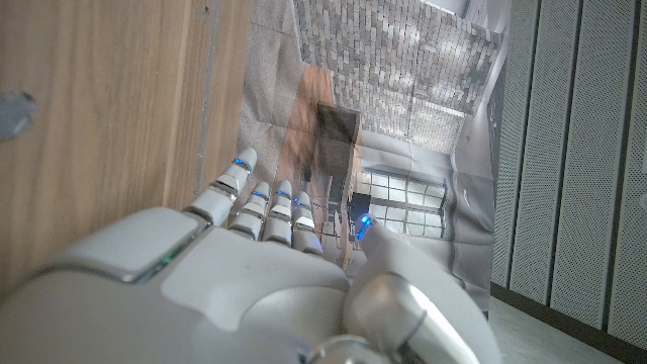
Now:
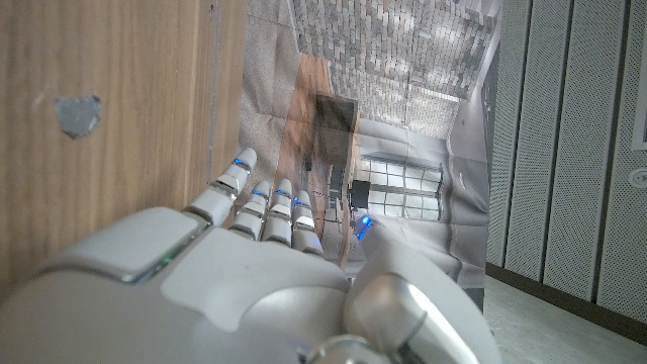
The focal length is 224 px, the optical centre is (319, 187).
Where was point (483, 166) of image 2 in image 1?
[489, 183]
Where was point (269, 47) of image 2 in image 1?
[272, 55]
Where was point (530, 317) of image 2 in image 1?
[536, 344]
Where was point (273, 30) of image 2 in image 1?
[276, 39]
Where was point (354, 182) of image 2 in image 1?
[354, 195]
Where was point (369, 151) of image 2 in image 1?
[371, 163]
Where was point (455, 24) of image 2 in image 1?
[461, 39]
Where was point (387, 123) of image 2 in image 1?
[390, 136]
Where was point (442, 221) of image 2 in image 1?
[445, 239]
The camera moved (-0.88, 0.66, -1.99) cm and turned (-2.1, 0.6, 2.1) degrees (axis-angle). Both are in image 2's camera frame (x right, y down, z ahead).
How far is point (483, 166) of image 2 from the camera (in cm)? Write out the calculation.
In image 1: (489, 183)
Lens distortion: small
With the camera's turn undone = (489, 183) rotated by (2.1, -0.6, -2.1) degrees = (485, 169)
Shift in y = 169 − 166 = 3 px, too small to triangulate
Depth ≈ 75.0 cm
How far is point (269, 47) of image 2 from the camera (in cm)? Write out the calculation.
In image 1: (272, 55)
Lens distortion: small, but non-square pixels can throw off triangulation
Depth ≈ 57.1 cm
